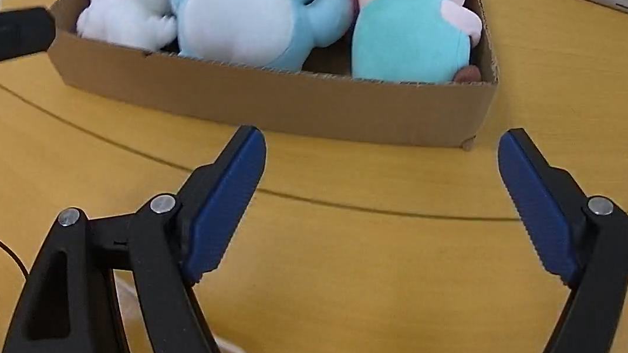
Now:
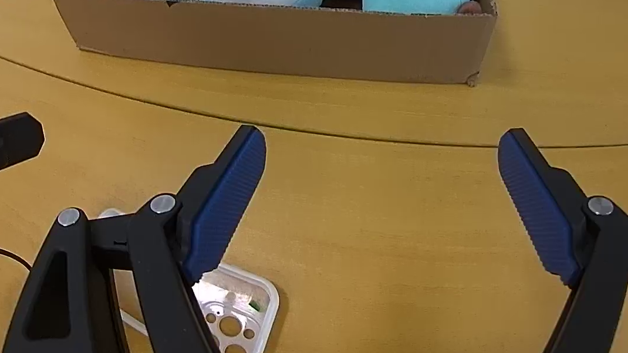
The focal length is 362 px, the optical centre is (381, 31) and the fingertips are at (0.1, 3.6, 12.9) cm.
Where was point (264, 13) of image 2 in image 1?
[241, 74]
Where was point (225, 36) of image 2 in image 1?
[203, 91]
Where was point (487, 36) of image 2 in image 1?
[485, 104]
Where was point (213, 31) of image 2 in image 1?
[190, 85]
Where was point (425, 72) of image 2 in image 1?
[417, 137]
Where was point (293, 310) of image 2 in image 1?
out of view
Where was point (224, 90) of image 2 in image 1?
[203, 143]
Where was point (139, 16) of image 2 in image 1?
[116, 63]
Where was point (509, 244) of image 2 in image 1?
[492, 323]
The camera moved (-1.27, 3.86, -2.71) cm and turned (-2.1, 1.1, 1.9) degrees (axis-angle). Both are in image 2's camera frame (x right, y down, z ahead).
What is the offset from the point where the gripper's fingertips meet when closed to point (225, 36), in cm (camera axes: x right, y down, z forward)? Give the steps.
Match in image 1: (203, 91)
Lens distortion: too large to triangulate
Depth by eye ~ 28.6 cm
Right of the camera ~ -13.2 cm
Down from the camera ~ 0.4 cm
From the fingertips = (right, down, depth) - fingertips = (-13.2, 0.4, 28.6) - (0.1, 3.6, 12.9) = (-13.3, -3.2, 15.7) cm
Between the fingers? no
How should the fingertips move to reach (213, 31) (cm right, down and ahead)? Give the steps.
Match in image 1: (190, 85)
Lens distortion: too large to triangulate
Depth by eye ~ 28.1 cm
Right of the camera ~ -14.1 cm
Down from the camera ~ 0.0 cm
From the fingertips = (right, down, depth) - fingertips = (-14.1, 0.0, 28.1) - (0.1, 3.6, 12.9) = (-14.2, -3.6, 15.2) cm
Between the fingers? no
